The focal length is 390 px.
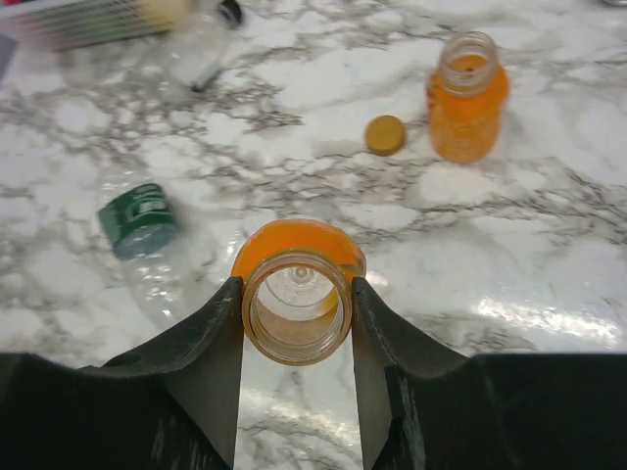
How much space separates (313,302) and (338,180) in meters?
0.250

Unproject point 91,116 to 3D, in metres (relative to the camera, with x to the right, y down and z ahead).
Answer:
(-0.312, -0.168, 0.529)

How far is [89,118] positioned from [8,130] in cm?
16.1

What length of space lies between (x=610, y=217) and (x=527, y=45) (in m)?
0.182

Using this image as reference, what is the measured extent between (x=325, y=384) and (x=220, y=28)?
0.449 m

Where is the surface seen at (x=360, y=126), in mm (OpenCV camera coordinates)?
(45, -114, 399)

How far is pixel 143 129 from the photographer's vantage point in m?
0.492

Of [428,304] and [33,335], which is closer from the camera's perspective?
[428,304]

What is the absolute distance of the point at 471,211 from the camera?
34.4 centimetres

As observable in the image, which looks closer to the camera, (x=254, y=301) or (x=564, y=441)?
(x=564, y=441)

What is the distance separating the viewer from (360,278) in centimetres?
14.0

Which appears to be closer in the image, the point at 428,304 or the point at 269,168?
the point at 428,304

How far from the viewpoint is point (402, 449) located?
0.068 metres

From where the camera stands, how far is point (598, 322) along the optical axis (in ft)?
0.965

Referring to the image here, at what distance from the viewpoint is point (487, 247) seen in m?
0.332

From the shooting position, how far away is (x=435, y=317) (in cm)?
33.1

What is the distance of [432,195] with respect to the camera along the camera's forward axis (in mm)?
358
